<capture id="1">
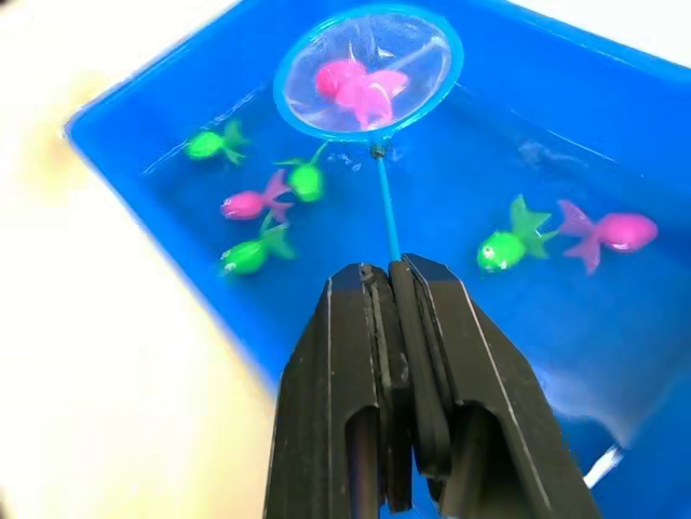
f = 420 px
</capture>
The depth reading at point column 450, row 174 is 0.223 metres.
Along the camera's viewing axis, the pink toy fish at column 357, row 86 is 0.168 metres out.
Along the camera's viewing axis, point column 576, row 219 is 0.197 metres out.
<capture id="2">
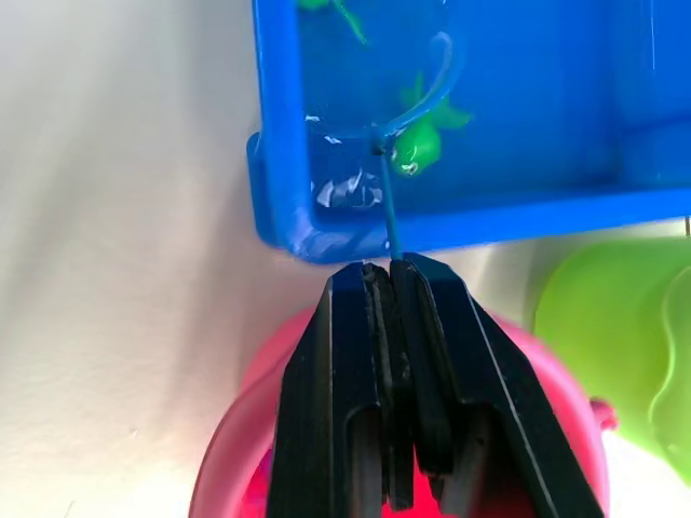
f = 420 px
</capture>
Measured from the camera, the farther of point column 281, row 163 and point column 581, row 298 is point column 581, row 298.
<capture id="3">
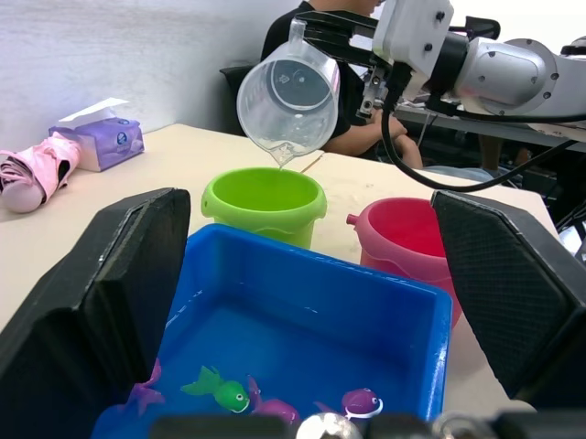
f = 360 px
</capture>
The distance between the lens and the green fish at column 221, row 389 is 0.230 metres.
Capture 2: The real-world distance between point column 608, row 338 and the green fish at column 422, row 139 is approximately 0.112 metres.
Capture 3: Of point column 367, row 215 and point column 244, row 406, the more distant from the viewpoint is point column 367, row 215.
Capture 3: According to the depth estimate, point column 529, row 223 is 0.070 metres from the camera.
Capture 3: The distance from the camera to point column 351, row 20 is 0.260 metres.
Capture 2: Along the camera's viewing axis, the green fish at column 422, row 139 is 0.166 metres out.
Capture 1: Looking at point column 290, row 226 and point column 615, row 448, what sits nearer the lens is point column 615, row 448.
